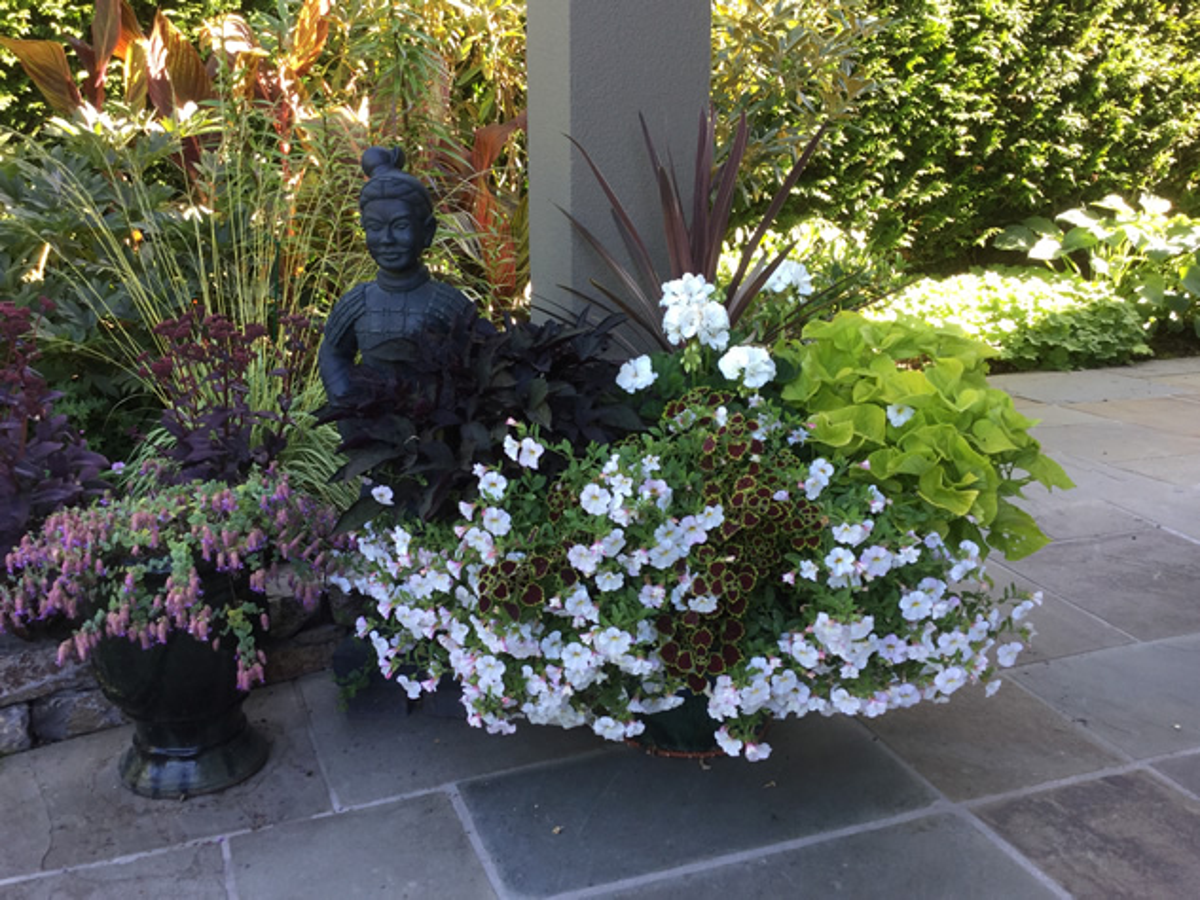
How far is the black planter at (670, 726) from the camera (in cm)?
242.0
